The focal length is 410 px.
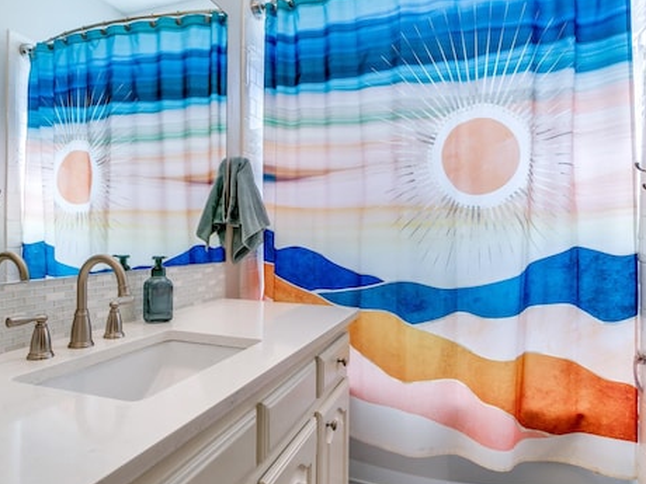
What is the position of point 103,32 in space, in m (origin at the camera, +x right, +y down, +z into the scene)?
(-0.62, -0.59, 1.10)

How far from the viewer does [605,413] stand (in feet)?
4.89

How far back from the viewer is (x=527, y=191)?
1.53 m

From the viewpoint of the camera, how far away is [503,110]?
1.54 meters

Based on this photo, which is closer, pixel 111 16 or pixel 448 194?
pixel 111 16

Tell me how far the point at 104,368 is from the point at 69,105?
26.4 inches

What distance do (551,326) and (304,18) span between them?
1.58 meters

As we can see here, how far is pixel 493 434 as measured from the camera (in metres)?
1.56

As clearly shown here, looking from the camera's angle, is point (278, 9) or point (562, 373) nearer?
point (562, 373)

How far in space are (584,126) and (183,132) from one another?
1.43 m

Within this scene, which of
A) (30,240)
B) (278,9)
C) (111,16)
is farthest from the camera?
(278,9)

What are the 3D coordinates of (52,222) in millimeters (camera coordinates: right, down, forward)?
(-660, -48, 953)

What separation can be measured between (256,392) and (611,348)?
1328 mm

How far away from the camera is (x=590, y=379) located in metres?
1.50

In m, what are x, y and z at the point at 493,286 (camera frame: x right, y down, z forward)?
(0.64, 0.17, 1.57)

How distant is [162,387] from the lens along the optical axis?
1.03m

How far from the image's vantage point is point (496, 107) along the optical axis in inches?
60.7

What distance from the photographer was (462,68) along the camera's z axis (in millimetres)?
1571

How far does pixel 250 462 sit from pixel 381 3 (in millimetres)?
1695

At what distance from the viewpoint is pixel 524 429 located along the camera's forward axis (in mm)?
1559

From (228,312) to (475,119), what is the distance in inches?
45.3

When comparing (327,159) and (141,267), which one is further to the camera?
(327,159)

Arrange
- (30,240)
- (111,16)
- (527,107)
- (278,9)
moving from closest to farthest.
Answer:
(30,240) → (111,16) → (527,107) → (278,9)
